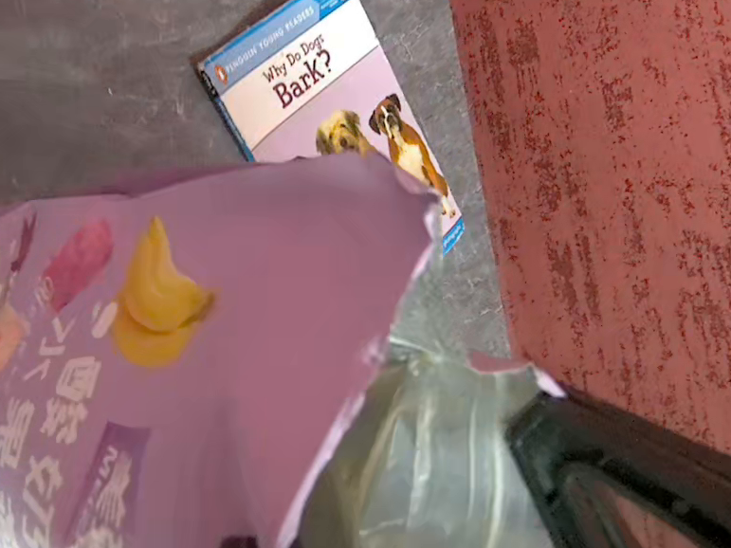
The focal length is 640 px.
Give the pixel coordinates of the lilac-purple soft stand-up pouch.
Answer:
(168, 390)

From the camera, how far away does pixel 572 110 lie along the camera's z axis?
0.626 metres

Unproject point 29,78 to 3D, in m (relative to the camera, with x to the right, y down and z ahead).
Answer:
(-0.184, -0.100, 0.317)

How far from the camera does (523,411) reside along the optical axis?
6.30 inches

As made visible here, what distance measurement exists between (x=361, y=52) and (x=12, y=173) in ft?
0.904

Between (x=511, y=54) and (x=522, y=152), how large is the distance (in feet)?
0.301

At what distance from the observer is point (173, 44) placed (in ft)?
1.263

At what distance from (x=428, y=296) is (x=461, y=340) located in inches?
2.15

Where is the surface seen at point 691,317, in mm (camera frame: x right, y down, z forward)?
(264, 30, 594)

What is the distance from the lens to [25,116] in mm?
314

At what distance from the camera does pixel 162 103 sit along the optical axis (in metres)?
0.378

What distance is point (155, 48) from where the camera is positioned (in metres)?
0.376

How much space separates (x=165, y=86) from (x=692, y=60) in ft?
1.408

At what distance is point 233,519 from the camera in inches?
3.75

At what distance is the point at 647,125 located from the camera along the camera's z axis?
0.587 metres
